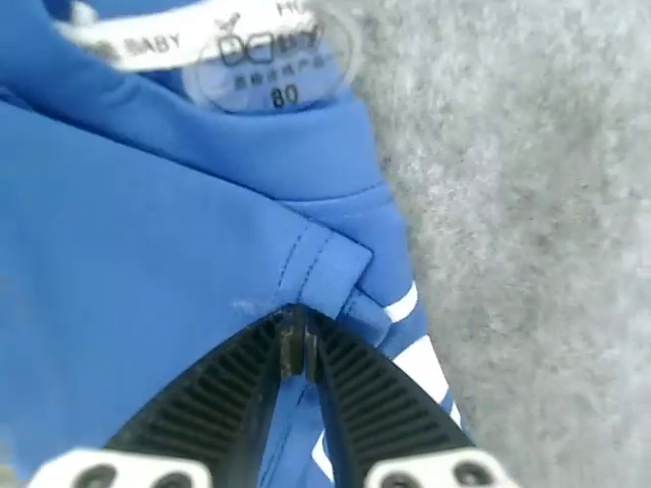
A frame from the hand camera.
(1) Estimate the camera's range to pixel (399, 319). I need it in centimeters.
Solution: It's roughly 13.1 cm from the lens.
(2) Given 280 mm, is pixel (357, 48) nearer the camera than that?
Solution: Yes
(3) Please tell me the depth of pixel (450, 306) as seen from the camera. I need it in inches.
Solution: Pixel (450, 306) sits about 5.6 in away.
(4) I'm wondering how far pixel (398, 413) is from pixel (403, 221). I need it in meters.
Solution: Roughly 0.056 m.
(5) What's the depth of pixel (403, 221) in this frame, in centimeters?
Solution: 12.9 cm, roughly.
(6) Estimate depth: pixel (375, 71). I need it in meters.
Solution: It's roughly 0.120 m from the lens.
